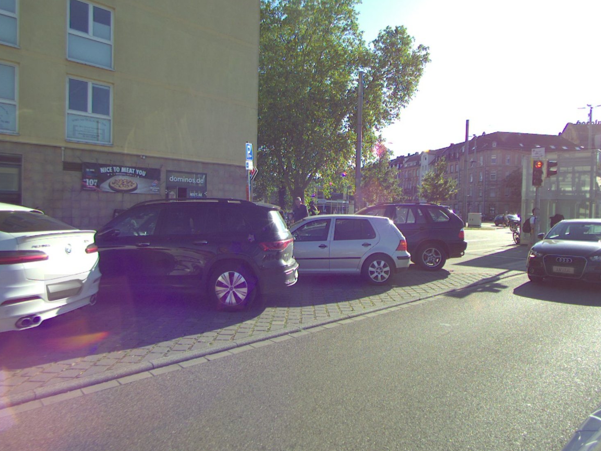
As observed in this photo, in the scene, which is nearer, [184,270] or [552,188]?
[184,270]

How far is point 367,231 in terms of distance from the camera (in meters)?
8.78

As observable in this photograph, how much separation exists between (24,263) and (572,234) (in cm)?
1168

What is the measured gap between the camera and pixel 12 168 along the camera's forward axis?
41.5 ft

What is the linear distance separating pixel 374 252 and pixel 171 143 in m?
10.9

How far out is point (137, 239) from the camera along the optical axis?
6.18 m

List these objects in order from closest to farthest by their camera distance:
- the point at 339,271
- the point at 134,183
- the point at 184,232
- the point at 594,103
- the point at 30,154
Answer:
1. the point at 184,232
2. the point at 339,271
3. the point at 30,154
4. the point at 134,183
5. the point at 594,103

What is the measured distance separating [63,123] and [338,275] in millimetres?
10844

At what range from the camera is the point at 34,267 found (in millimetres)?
3927

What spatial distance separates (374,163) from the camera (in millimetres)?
29825

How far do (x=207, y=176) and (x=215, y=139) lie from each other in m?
1.61

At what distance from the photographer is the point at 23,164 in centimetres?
1277

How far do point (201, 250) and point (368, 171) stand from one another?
25.4 metres

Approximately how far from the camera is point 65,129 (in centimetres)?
1359

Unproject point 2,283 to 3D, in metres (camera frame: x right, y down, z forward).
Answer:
(-2.81, 0.53, 3.68)

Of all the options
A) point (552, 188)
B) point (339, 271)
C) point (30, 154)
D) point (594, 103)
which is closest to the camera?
point (339, 271)

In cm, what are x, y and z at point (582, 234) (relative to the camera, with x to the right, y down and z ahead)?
(700, 21, 1055)

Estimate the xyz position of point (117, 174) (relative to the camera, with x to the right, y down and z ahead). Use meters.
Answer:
(-6.91, -1.85, 14.90)

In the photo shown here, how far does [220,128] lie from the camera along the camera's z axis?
17.9m

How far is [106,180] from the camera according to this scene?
1462 cm

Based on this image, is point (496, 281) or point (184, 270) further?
point (496, 281)

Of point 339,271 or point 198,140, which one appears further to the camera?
point 198,140

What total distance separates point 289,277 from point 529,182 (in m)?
15.7
